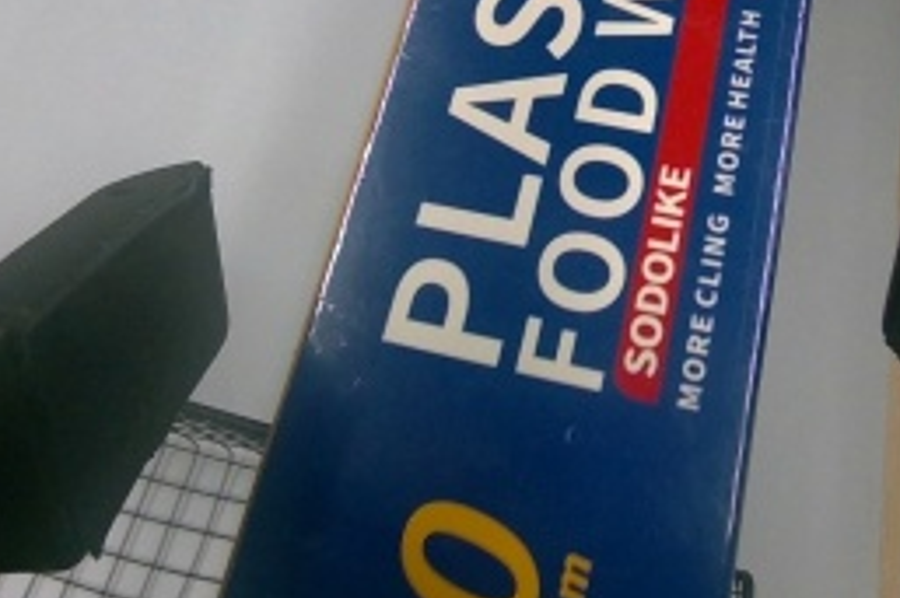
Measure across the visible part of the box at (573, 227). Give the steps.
True span ≈ 4.9 cm
Edge pixels: (354, 198), (770, 254)
Apparent span = sqrt((770 - 354)^2 + (254 - 198)^2) = 420 px
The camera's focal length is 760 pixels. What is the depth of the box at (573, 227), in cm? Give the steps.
Distance = focal length * true span / apparent span = 760 * 4.9 / 420 = 8.9 cm
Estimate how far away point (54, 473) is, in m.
0.063
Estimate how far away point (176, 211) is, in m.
0.082
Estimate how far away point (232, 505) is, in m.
0.266
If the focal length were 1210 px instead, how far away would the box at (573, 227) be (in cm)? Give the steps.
Distance = focal length * true span / apparent span = 1210 * 4.9 / 420 = 14.1 cm
